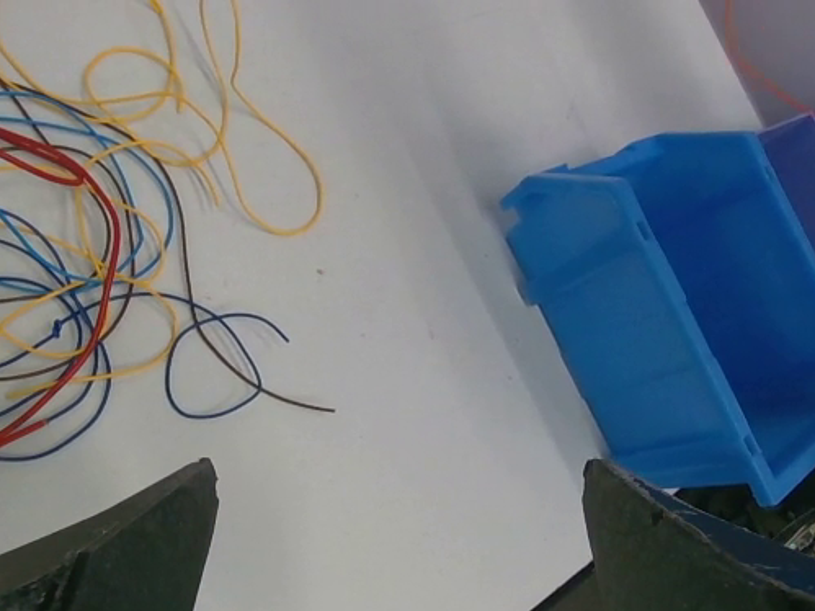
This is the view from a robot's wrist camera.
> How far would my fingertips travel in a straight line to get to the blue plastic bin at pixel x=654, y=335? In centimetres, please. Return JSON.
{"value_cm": 27.9}
